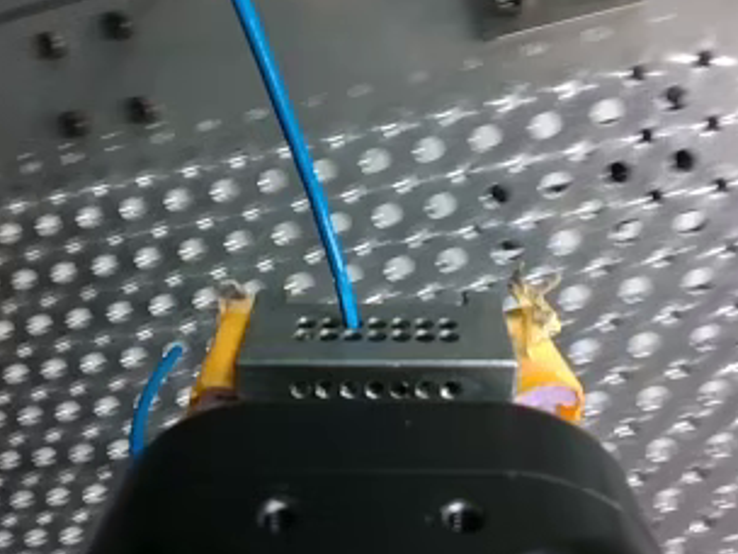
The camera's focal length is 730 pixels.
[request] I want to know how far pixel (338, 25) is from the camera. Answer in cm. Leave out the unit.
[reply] 26.3
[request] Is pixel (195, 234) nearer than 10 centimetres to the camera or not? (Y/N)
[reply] N
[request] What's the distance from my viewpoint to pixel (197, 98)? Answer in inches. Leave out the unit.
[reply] 11.0
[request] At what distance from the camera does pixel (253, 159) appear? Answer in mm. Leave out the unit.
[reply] 281
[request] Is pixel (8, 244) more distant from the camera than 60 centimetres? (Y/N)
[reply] N
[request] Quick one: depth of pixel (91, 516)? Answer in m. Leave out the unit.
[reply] 0.330
